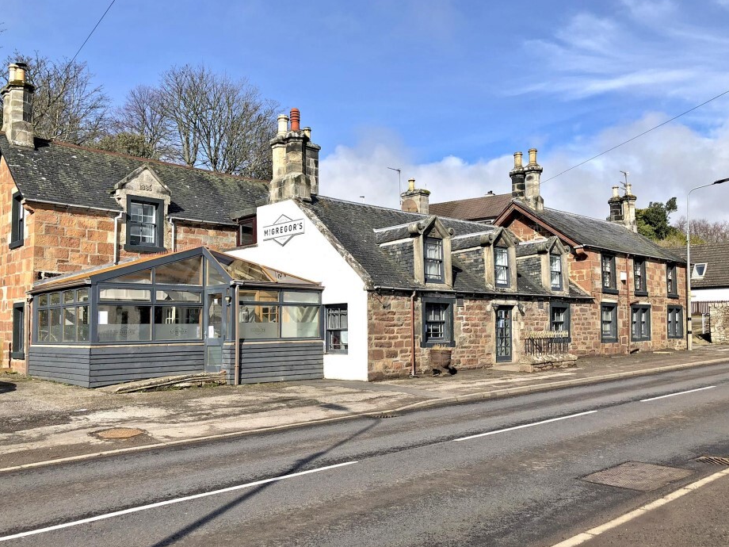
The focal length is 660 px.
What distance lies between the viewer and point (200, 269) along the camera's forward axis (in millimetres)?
20367

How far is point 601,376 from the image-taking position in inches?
870

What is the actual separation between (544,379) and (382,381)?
530 cm

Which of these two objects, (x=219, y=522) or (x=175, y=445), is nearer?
(x=219, y=522)

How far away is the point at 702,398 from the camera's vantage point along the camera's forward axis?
53.4 ft

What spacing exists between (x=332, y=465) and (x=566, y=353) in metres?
19.5

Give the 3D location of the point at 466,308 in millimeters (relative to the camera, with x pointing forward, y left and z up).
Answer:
(24165, -3713, -1285)

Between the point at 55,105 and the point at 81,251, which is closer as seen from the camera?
the point at 81,251

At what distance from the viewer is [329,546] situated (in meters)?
6.09

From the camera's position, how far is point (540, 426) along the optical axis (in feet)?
41.7

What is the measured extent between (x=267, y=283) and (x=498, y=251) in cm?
1031

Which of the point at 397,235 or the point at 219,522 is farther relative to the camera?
the point at 397,235

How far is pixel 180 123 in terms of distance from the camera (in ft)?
146

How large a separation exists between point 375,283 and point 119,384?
8080 millimetres

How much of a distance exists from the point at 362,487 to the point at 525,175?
30.1m

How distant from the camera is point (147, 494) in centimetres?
796

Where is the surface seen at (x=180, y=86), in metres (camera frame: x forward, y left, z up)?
(45.09, 12.61, 12.77)

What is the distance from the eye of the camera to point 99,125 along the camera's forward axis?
141 feet

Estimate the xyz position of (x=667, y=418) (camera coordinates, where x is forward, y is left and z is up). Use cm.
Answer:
(1336, -609, -292)

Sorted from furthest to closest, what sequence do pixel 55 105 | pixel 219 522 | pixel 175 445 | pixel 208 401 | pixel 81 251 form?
pixel 55 105 > pixel 81 251 > pixel 208 401 > pixel 175 445 > pixel 219 522

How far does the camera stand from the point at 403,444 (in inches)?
436

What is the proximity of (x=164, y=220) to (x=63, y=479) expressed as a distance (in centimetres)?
1761

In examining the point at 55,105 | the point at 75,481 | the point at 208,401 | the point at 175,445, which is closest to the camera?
the point at 75,481
